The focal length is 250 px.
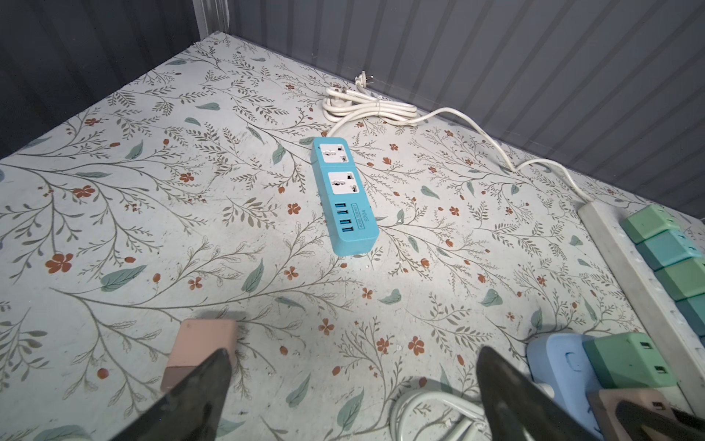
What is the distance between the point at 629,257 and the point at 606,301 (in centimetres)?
7.9

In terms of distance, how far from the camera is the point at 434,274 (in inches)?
11.89

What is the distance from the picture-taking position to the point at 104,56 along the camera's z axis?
350 mm

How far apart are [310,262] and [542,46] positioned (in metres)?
0.531

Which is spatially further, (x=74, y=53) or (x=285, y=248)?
(x=74, y=53)

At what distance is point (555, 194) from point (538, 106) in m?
0.177

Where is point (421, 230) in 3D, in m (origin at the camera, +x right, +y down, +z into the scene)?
(0.093, 0.013, 0.336)

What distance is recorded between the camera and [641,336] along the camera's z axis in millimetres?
226

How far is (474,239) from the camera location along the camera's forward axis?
13.84 inches

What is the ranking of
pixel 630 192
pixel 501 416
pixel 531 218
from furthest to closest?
pixel 630 192 → pixel 531 218 → pixel 501 416

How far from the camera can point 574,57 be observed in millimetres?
437

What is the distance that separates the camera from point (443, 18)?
442mm

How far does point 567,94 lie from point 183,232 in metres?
0.675

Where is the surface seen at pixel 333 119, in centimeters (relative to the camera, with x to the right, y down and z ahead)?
(-3.3, -15.8, 41.5)

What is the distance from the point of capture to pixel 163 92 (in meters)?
0.359

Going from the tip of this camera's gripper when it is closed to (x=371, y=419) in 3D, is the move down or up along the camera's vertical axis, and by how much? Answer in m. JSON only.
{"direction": "down", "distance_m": 0.105}

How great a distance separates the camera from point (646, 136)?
0.496 meters

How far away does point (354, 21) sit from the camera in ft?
1.559

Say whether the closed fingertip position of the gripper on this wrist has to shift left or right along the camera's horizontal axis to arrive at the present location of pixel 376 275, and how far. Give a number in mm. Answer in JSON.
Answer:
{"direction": "right", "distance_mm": 27}

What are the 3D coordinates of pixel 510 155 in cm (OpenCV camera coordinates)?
(32.1, -12.4, 50.5)

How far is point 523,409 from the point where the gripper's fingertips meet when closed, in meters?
0.054

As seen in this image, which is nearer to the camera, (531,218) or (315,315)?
(315,315)

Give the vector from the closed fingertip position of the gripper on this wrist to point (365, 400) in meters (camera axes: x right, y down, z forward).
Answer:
(0.012, 0.094, 0.120)

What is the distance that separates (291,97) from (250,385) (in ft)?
1.312

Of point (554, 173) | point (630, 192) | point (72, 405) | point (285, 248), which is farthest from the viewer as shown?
point (630, 192)

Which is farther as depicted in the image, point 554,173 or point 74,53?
point 554,173

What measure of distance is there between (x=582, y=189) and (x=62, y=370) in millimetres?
768
